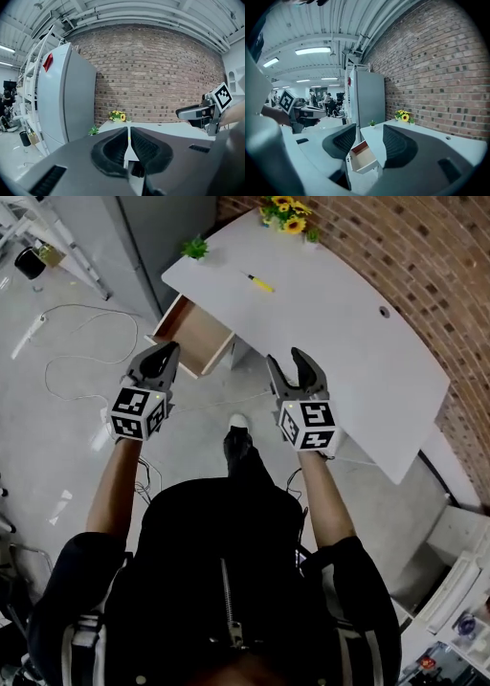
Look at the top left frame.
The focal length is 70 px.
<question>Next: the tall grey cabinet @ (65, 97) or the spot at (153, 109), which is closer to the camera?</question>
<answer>tall grey cabinet @ (65, 97)</answer>
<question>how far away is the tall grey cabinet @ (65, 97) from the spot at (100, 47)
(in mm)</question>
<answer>990</answer>
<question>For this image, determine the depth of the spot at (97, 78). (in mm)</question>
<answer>969</answer>
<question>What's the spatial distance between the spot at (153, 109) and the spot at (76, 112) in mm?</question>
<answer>925</answer>
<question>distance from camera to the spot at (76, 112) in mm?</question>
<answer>586</answer>
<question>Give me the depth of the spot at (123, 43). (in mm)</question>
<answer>896</answer>
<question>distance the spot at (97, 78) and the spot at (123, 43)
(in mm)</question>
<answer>708</answer>
